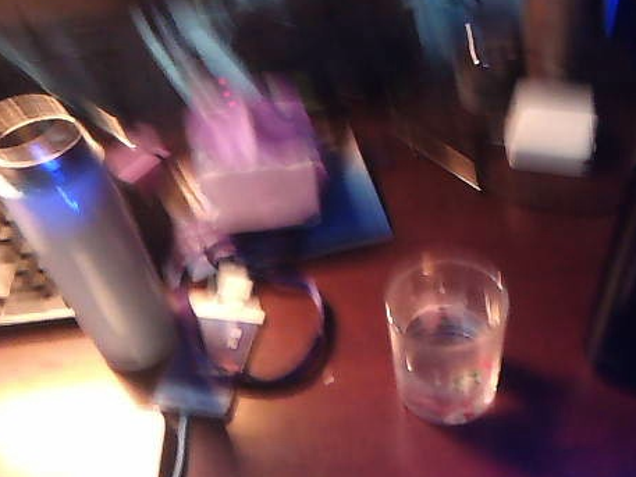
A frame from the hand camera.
Using depth, how far is the surface at (153, 427) from the surface at (49, 68)?
1) 51.4 cm 2) 120.3 cm 3) 78.6 cm 4) 33.6 cm
Answer: 1)
Find the real distance, not the image one, between the surface at (436, 49) and the surface at (593, 334).
1) 66.4 cm 2) 99.0 cm 3) 44.5 cm 4) 147.5 cm
Answer: 3)
Which is at less depth: the surface at (465, 360) or the surface at (153, 427)?
1) the surface at (153, 427) 2) the surface at (465, 360)
Answer: 2)
If I'm looking through this camera, how far away is the surface at (436, 49)?
1) 35.5 cm 2) 163.5 cm 3) 350.7 cm 4) 76.2 cm
Answer: 4)
the depth at the surface at (561, 441)?
1) 72.7 cm 2) 40.9 cm 3) 129.1 cm 4) 23.0 cm
Answer: 2)
Along the viewing direction, how far away is the surface at (49, 68)?
1) 221.2 cm 2) 111.1 cm 3) 78.8 cm 4) 156.8 cm
Answer: 3)
